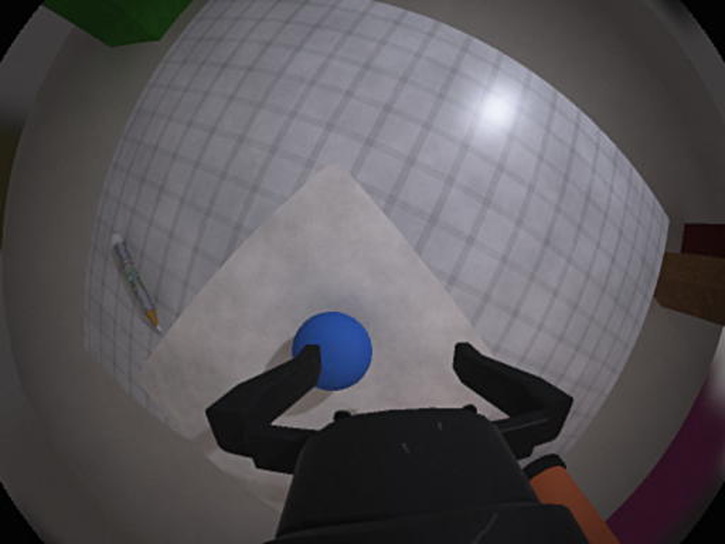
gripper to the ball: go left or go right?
Left.
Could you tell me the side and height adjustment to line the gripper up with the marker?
Left: 25.1 centimeters, then up: 2.8 centimeters.
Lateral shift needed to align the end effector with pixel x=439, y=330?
Right: 4.7 centimeters.
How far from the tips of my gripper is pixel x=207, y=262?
17.5 centimeters.
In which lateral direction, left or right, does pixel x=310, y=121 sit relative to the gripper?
Left.
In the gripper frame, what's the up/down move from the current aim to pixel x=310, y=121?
Up: 16.0 centimeters.
